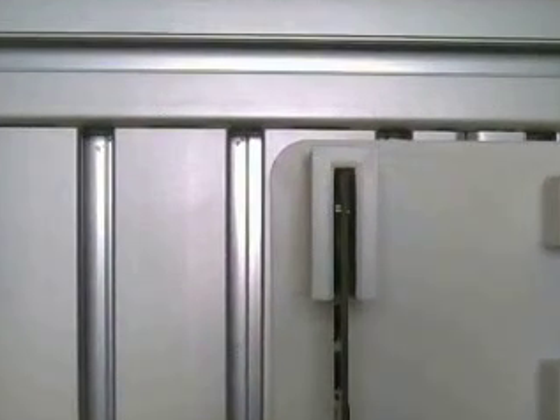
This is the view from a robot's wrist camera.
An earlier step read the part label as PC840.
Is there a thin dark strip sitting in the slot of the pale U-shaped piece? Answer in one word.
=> Yes
Please verify whether the lens is less than 40 cm from the point at 182,133.
=> yes
Guess how far the ram located at 343,348 is from the lens. [cm]
=> approximately 16.2 cm
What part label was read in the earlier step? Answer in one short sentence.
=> The part label was read as PC840.
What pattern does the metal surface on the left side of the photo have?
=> It has long, straight grooves running up and down between smooth silver bands.
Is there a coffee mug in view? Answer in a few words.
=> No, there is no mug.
is the point at 479,403 closer than 40 cm to the camera
=> yes
